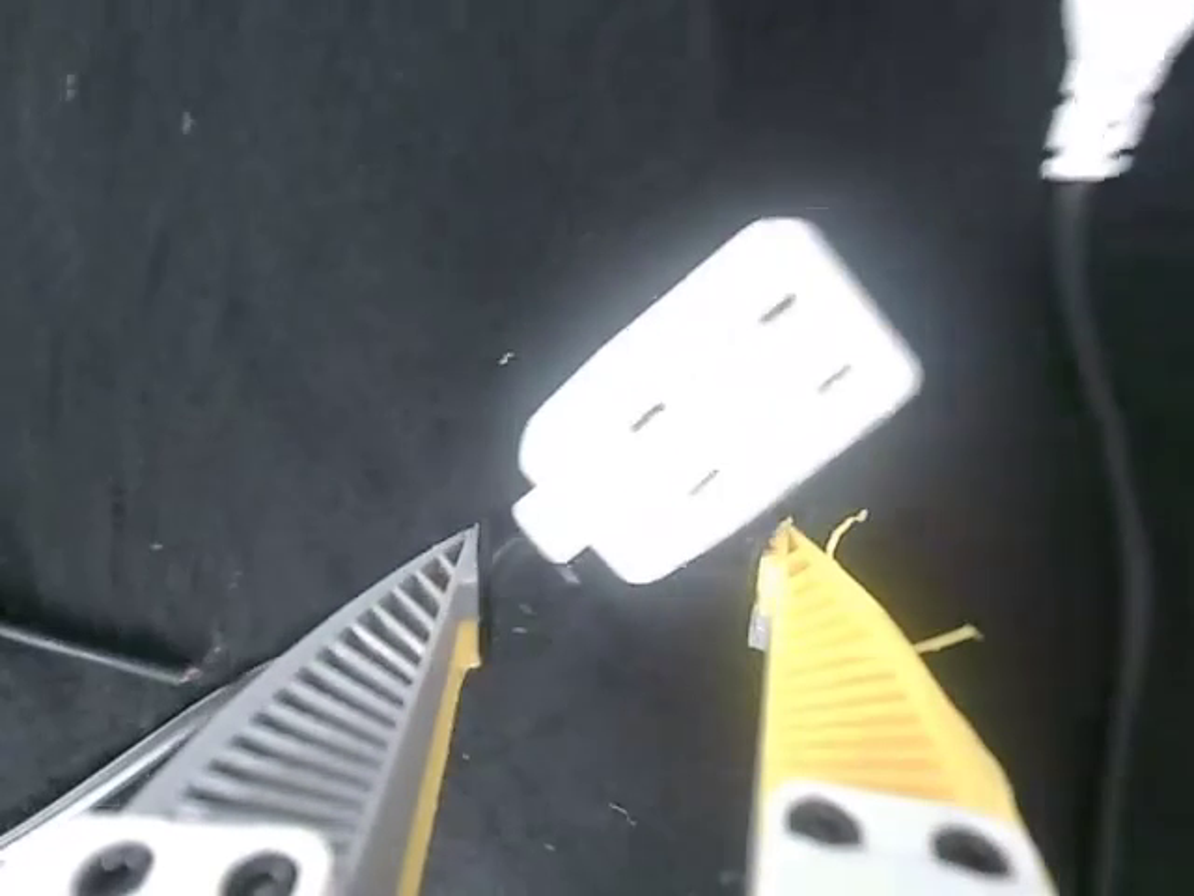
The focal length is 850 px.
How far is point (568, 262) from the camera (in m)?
0.132
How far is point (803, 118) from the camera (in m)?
0.126
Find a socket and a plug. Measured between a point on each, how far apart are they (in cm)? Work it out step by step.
Socket: at (719, 402), depth ≈ 13.5 cm
Plug: at (1118, 83), depth ≈ 12.3 cm
Offset across the image ≈ 7.2 cm
Depth offset = 13.5 - 12.3 = 1.2 cm
Total distance = sqrt(offset across the image^2 + depth offset^2) = sqrt(7.2^2 + 1.2^2) = 7.3 cm
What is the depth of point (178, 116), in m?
0.129
